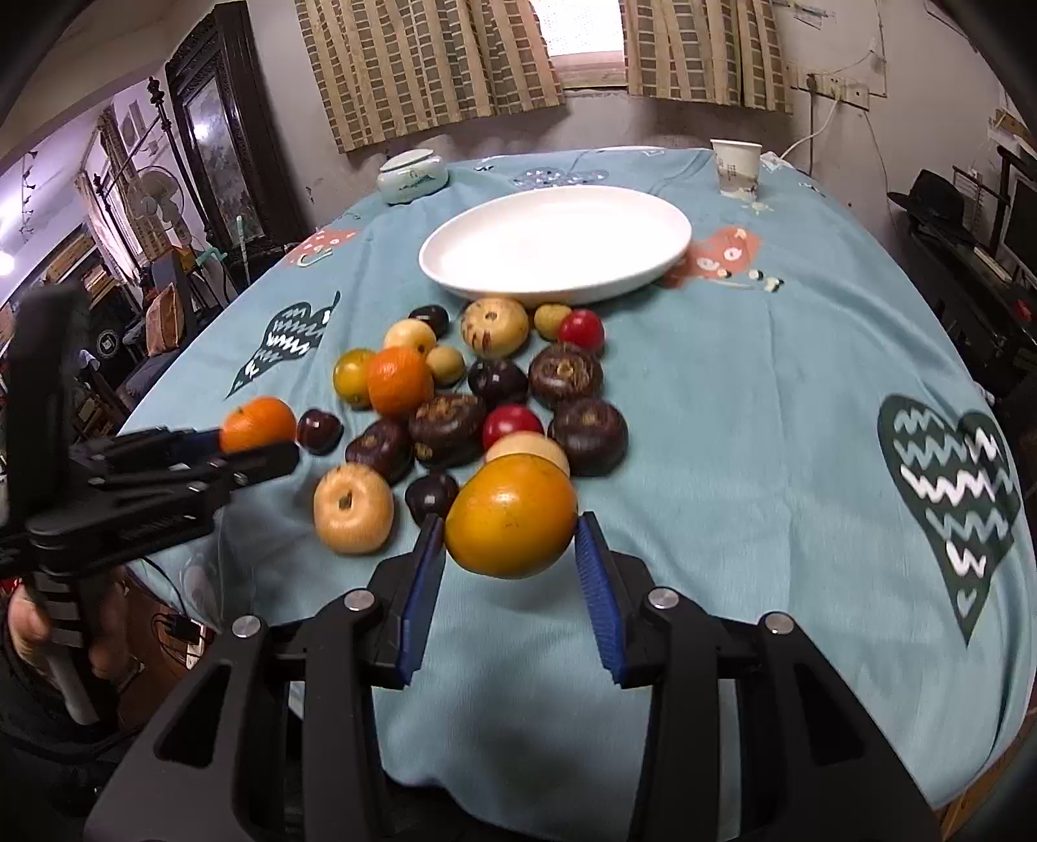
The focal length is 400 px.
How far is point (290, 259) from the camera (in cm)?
56.3
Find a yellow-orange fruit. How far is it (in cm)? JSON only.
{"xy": [511, 515], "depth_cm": 10.5}
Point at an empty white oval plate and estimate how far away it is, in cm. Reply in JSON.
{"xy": [557, 250], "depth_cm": 35.9}
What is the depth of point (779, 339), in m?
0.226
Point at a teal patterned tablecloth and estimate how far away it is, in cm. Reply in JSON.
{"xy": [778, 402], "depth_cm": 19.4}
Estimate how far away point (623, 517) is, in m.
0.173
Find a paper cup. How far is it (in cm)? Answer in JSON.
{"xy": [735, 166], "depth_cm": 37.3}
